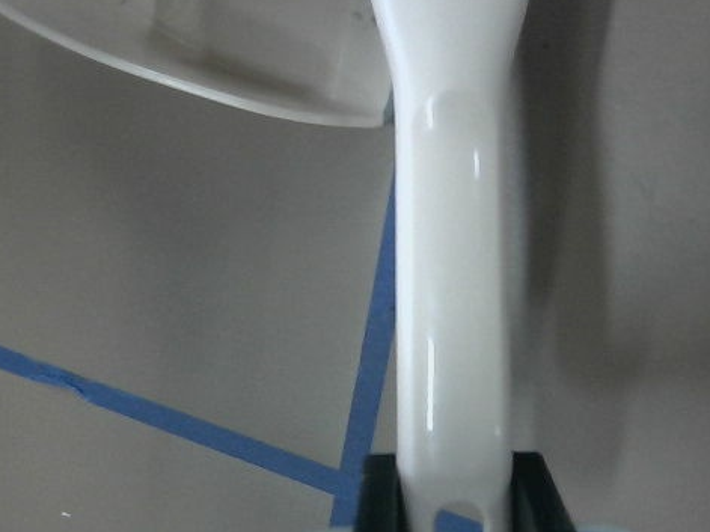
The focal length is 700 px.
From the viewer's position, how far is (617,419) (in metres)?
0.210

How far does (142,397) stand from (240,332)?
0.173ft

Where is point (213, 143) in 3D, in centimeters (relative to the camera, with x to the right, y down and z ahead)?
(-4.9, -4.3, 24.6)

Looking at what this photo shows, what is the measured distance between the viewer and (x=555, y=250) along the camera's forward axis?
209 mm

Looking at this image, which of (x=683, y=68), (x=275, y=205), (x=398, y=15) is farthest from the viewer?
(x=275, y=205)

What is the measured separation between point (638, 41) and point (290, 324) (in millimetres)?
145

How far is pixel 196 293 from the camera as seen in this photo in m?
0.259

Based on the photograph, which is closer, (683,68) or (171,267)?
(683,68)

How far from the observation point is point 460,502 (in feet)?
0.454

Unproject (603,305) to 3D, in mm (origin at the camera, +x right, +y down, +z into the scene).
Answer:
(75, 12, 206)

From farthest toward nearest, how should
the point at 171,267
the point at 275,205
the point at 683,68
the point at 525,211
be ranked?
the point at 171,267 > the point at 275,205 > the point at 525,211 > the point at 683,68

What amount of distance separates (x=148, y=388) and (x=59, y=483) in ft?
0.213

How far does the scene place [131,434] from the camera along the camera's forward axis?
0.281 metres

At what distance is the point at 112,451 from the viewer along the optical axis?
0.286 meters

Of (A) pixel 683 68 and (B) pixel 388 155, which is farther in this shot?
(B) pixel 388 155

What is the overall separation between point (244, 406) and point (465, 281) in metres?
0.144

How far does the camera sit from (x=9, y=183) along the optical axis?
0.283 metres

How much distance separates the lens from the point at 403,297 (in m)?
0.146

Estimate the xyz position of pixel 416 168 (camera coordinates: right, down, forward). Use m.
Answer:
(0.013, -0.020, 0.143)

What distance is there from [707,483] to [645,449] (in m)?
0.020

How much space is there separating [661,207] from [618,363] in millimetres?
49

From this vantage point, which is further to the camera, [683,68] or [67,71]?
[67,71]

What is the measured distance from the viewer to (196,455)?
0.271m
